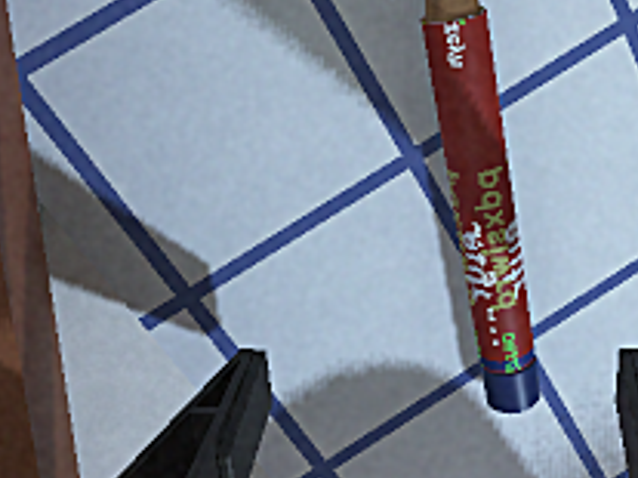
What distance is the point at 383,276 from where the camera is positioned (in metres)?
0.21

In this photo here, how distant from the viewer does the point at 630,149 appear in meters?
0.21

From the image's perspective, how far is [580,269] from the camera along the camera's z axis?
22.4 centimetres

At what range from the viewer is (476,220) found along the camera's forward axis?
0.659 ft

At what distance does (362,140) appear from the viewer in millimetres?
203

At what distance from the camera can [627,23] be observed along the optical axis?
7.99 inches

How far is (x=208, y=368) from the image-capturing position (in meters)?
0.22
